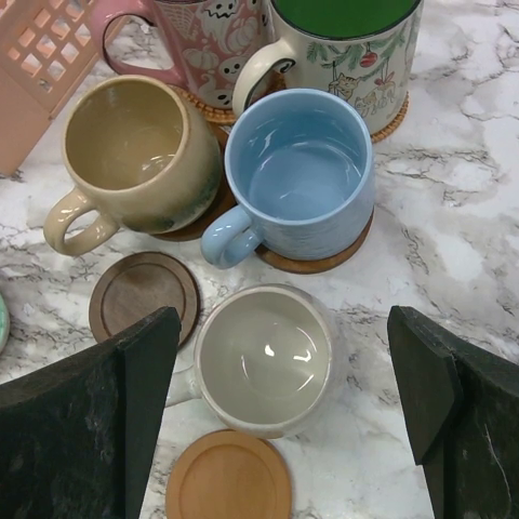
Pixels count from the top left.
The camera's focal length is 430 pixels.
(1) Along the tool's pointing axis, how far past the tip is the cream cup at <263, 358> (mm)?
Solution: Looking down the gripper's axis, the fingertips are behind the cream cup at <263, 358> by 65 mm.
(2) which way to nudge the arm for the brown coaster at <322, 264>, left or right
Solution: With the gripper as reference, the brown coaster at <322, 264> sits to the right.
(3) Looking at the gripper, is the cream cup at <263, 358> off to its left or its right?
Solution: In this image, the cream cup at <263, 358> sits on the gripper's left.
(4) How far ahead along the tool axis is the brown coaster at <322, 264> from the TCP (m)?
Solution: In the pointing direction, the distance still to close between the jaws and the brown coaster at <322, 264> is 0.129 m.
